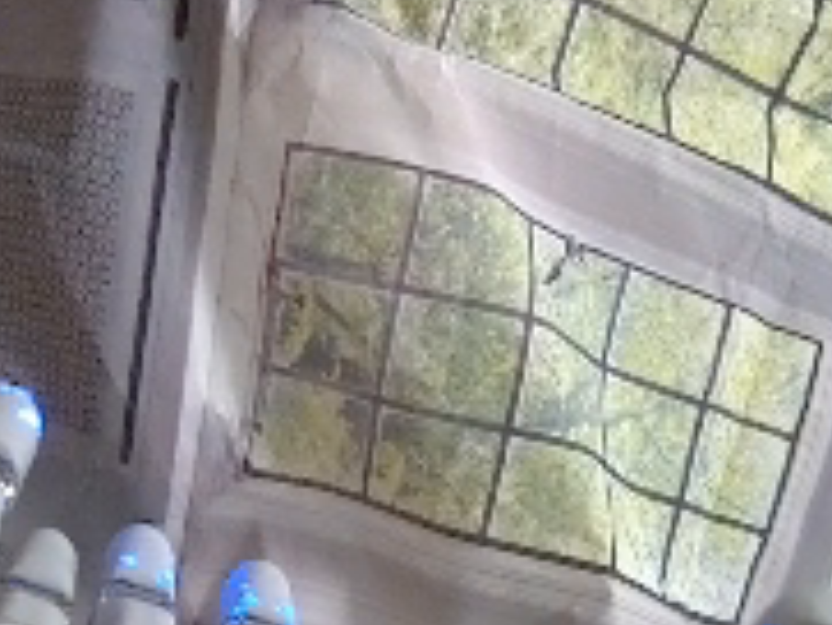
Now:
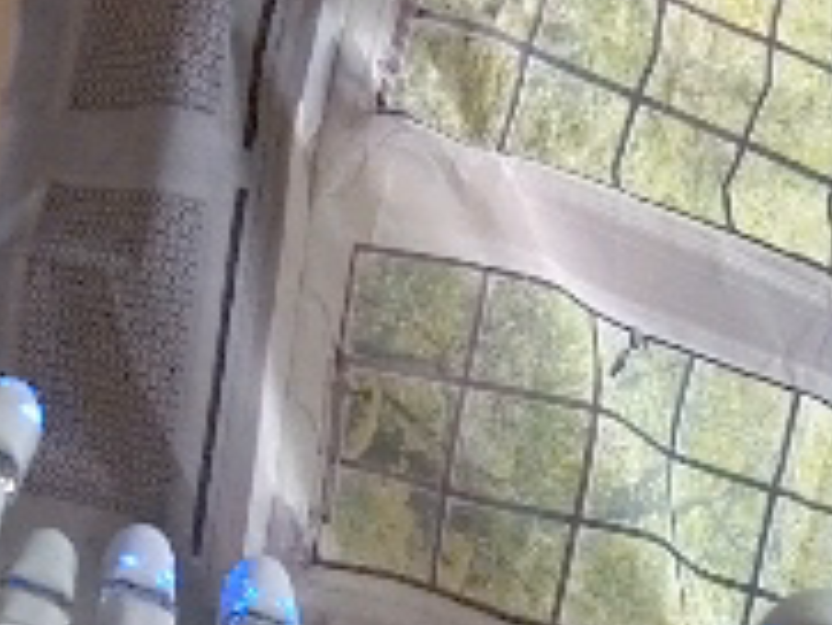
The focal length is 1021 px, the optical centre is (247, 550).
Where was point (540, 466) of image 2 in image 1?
[472, 375]
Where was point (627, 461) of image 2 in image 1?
[559, 372]
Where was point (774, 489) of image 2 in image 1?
[704, 403]
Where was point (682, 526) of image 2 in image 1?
[613, 438]
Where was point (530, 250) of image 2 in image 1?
[468, 153]
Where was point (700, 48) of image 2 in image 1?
out of view
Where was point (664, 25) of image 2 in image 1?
out of view
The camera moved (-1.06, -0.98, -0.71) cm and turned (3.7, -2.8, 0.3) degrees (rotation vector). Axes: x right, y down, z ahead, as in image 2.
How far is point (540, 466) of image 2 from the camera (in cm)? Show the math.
In image 1: (472, 375)
Lens distortion: small, but non-square pixels can throw off triangulation
Depth ≈ 52.8 cm
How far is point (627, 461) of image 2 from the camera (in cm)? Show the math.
In image 1: (559, 372)
Lens distortion: small, but non-square pixels can throw off triangulation
Depth ≈ 53.2 cm
